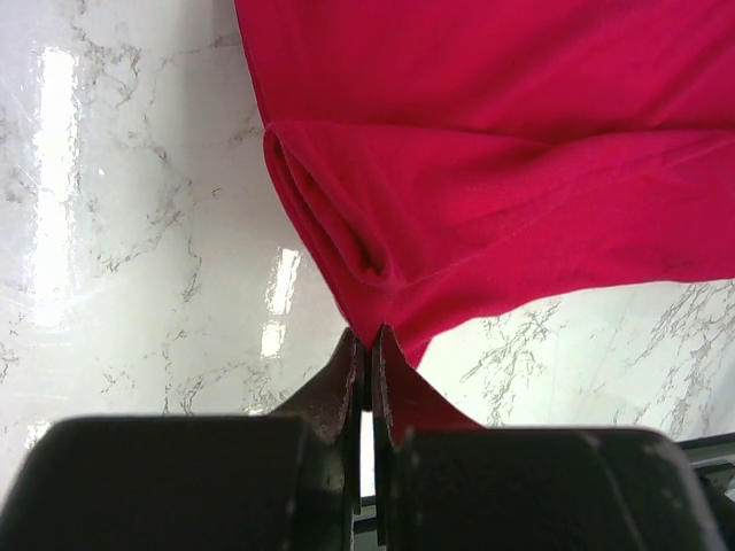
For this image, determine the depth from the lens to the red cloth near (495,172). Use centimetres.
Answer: about 22.2 cm
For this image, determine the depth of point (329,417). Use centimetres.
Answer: about 7.5 cm
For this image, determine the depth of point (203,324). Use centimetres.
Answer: about 20.5 cm
